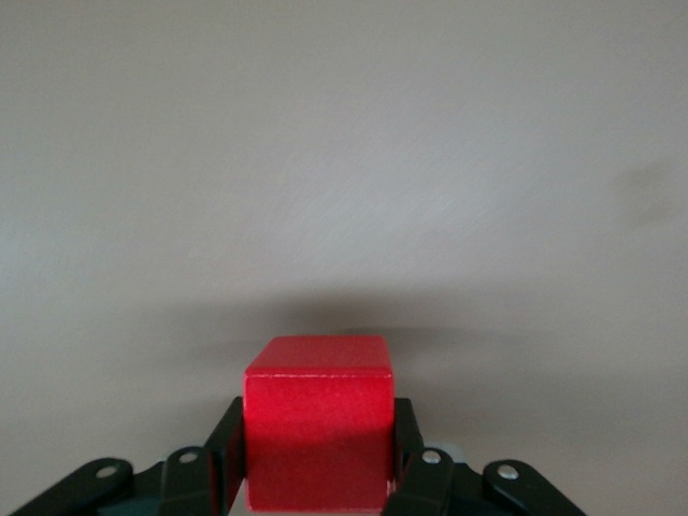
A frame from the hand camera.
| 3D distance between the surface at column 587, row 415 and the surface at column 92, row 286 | 25.4 centimetres |
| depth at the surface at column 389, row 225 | 20.4 centimetres |
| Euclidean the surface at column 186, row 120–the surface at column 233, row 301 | 9.3 centimetres |
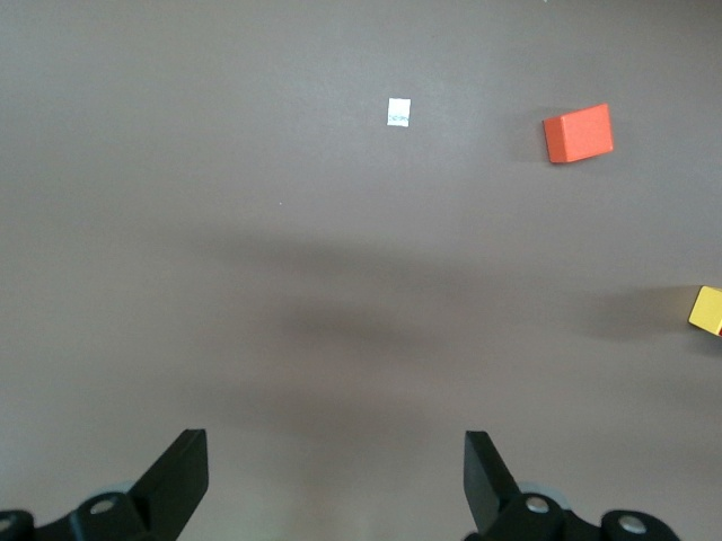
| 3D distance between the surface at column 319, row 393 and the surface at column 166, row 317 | 22.1 centimetres |
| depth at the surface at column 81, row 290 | 54.9 centimetres |
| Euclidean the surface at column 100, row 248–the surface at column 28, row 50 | 22.8 centimetres |
